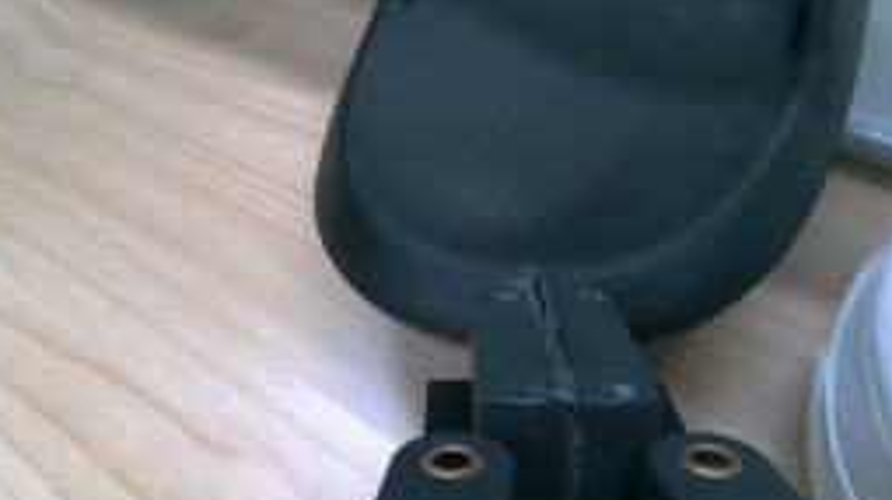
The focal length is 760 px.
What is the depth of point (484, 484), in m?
0.066
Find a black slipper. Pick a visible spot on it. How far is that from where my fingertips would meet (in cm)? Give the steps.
Where the fingertips would meet: pixel (534, 344), depth ~ 11.2 cm
Black slipper: pixel (596, 96), depth ~ 11.8 cm
Forward = object depth - fingertip depth = 11.8 - 11.2 = 0.6 cm
Right of the fingertips ~ 1.0 cm
Down from the fingertips ~ -3.8 cm
Distance = sqrt(forward**2 + right**2 + down**2) = sqrt(0.6**2 + 1.0**2 + (-3.8)**2) = 4.0 cm
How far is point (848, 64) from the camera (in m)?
0.116
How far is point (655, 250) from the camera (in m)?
0.096
